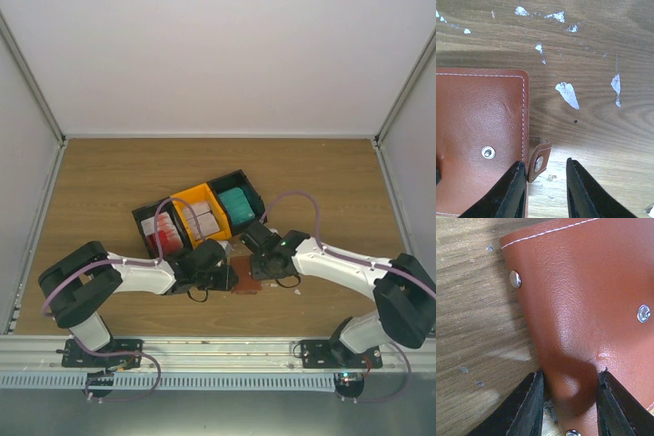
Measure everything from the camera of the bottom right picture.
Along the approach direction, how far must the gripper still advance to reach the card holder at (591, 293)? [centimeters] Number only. 1.4
